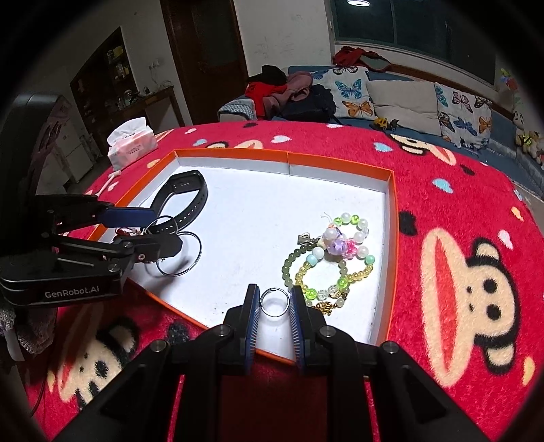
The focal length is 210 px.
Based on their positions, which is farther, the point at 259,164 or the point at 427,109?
the point at 427,109

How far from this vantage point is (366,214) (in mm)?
185

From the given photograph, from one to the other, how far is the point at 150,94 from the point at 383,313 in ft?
8.63

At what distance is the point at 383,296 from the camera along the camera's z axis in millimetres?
126

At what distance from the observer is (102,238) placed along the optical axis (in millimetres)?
195

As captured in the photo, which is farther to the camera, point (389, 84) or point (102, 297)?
point (389, 84)

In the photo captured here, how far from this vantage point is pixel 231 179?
0.25 m

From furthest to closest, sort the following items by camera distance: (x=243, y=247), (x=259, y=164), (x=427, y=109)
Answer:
(x=427, y=109) > (x=259, y=164) > (x=243, y=247)

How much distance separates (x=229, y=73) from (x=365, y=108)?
1.46m

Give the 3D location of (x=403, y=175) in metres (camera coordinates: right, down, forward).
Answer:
(0.166, -0.075, 0.219)

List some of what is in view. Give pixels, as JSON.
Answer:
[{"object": "small plain silver ring", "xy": [274, 302]}]

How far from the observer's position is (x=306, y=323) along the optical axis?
0.09 metres

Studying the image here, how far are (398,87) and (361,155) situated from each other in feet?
4.86

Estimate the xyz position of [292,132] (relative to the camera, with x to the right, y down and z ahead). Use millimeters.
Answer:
(35, -178, 330)

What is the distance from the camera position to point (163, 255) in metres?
0.14

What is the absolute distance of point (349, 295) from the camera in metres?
0.14

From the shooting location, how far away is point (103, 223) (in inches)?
5.42

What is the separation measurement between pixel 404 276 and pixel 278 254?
4.18 inches
